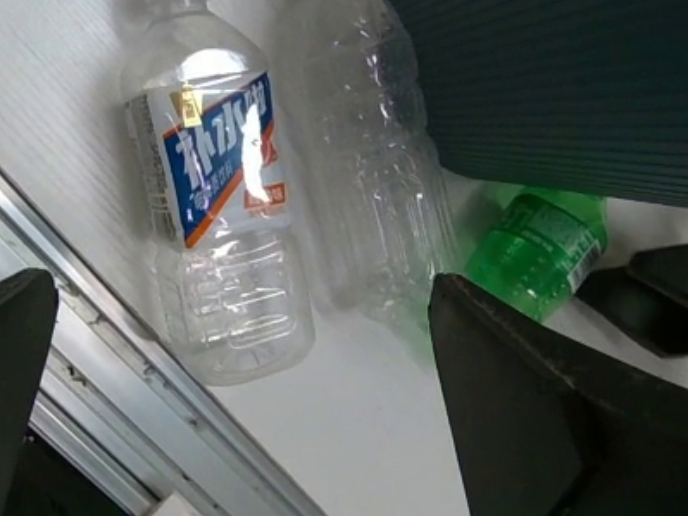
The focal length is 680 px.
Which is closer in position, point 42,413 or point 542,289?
point 42,413

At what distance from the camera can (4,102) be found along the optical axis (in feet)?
0.982

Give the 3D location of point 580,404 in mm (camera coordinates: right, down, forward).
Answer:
(28, 17, 86)

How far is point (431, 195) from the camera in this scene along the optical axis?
372 mm

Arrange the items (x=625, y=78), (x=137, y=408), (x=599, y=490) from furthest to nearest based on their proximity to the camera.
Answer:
(x=137, y=408)
(x=625, y=78)
(x=599, y=490)

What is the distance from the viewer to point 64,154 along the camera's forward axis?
0.316m

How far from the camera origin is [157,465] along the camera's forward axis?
1.184 ft

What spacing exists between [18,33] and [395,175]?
200 mm

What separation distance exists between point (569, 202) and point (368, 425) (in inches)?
7.19

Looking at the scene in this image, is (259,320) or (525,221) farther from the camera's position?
(525,221)

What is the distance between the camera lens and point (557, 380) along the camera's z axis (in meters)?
0.092

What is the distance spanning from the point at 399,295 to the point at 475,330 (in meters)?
0.264

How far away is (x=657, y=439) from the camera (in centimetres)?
6.9

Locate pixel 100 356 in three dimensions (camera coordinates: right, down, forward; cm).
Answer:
(-12.4, 5.0, 33.7)

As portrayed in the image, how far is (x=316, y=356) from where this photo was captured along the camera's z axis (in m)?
0.399

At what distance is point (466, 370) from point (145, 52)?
231 mm

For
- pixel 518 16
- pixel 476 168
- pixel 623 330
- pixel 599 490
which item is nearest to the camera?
pixel 599 490

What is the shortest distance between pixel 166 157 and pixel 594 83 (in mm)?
172

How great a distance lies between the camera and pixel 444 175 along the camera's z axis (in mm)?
426

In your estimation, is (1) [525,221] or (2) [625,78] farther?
(1) [525,221]

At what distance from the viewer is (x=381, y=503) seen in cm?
43.3

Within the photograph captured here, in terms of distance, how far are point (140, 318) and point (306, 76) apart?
152 millimetres

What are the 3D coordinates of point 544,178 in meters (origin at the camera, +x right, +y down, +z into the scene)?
(0.096, -0.039, 0.340)
